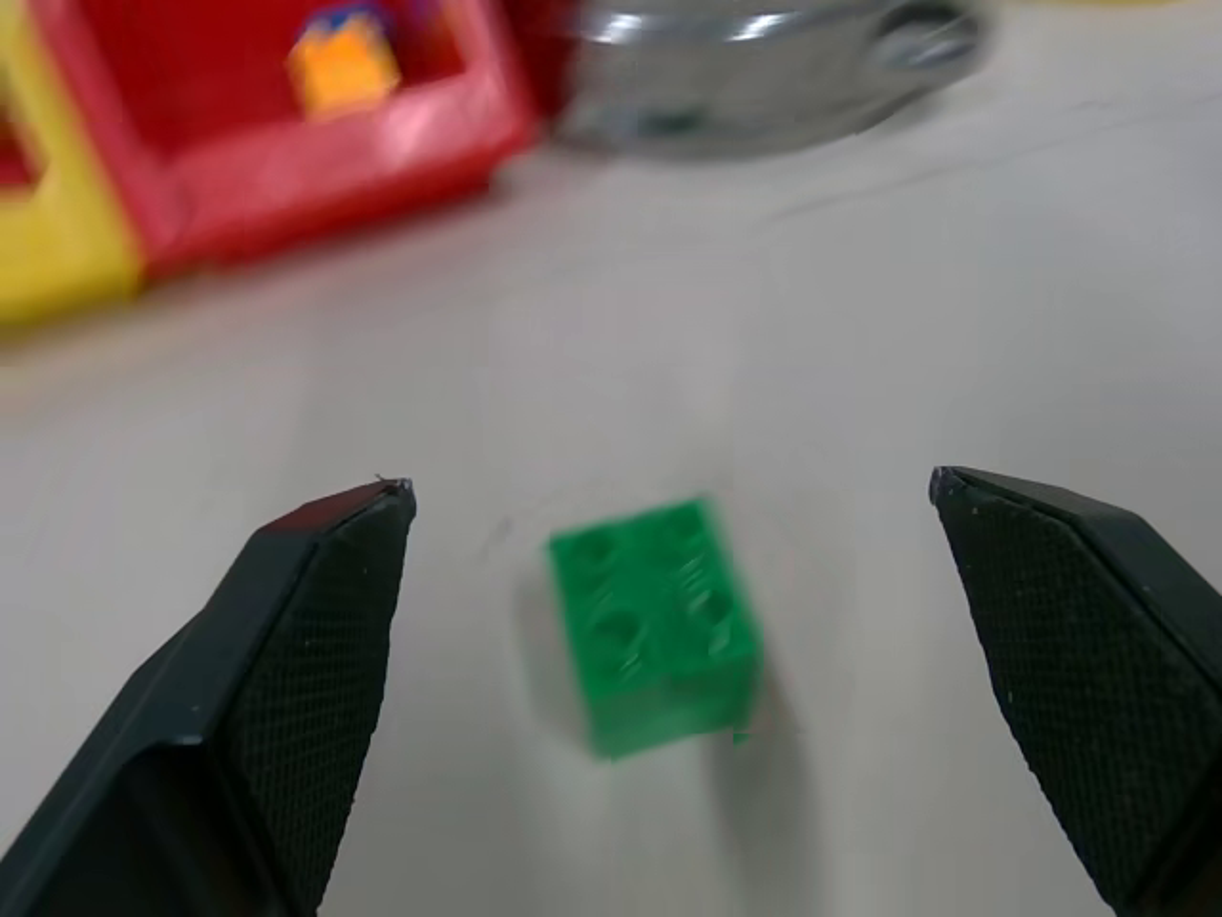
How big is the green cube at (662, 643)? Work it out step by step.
Real size: about 4.6 cm
Edge pixels: (631, 515), (685, 736)
Size in the image = sqrt((685 - 631)^2 + (736 - 515)^2) = 228 px
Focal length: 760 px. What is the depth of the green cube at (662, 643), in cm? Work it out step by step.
Depth = focal length * real size / size in the image = 760 * 4.6 / 228 = 15.3 cm
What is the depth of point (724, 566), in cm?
14.6
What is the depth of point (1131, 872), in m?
0.07
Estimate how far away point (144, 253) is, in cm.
24.5
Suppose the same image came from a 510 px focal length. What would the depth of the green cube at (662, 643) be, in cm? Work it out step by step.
Depth = focal length * real size / size in the image = 510 * 4.6 / 228 = 10.3 cm
